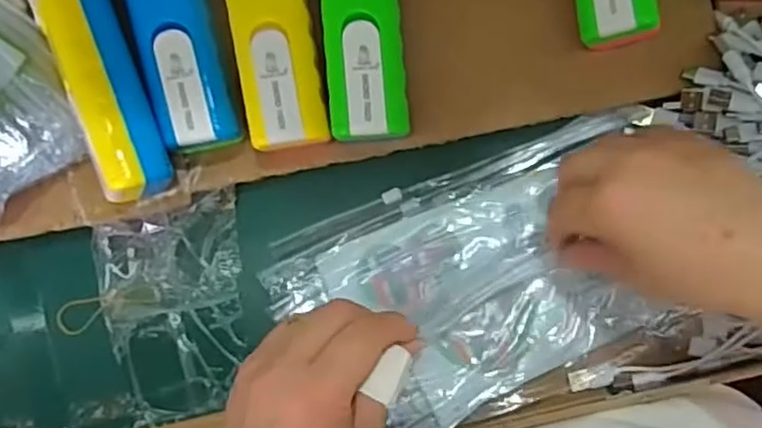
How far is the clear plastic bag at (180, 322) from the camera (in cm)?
40.6
